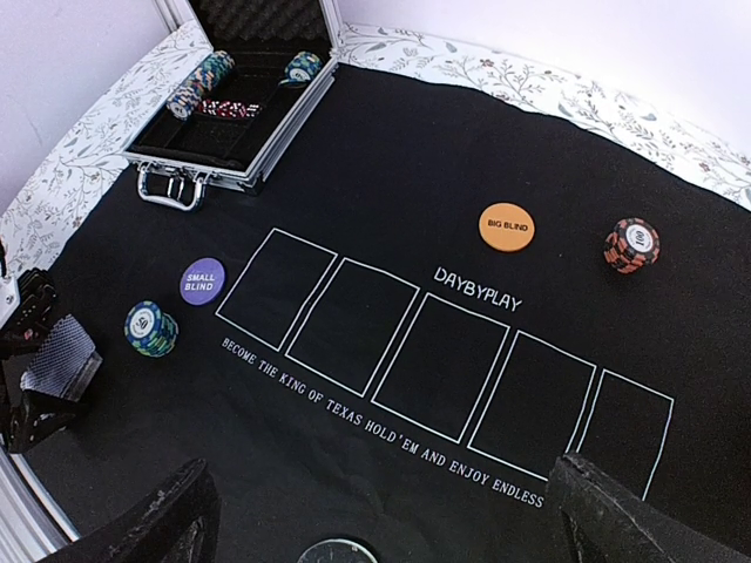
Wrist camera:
In this image, how far are the gripper's fingertips from the purple small-blind disc at (x=202, y=282), in inches? Reply in plain English.
The purple small-blind disc at (x=202, y=282) sits 11.6 in from the gripper's fingertips.
The orange big-blind disc at (x=507, y=225), left or right of the fingertips, and how much, in inches? Reply in plain English.
The arm's lateral step to align the jaws with the orange big-blind disc at (x=507, y=225) is 4.4 in to the right.
How far forward, along the gripper's axis, is the orange big-blind disc at (x=507, y=225) from the tips of the jaws, in inches? Reply in plain English.
In the gripper's forward direction, the gap from the tips to the orange big-blind disc at (x=507, y=225) measures 10.0 in.
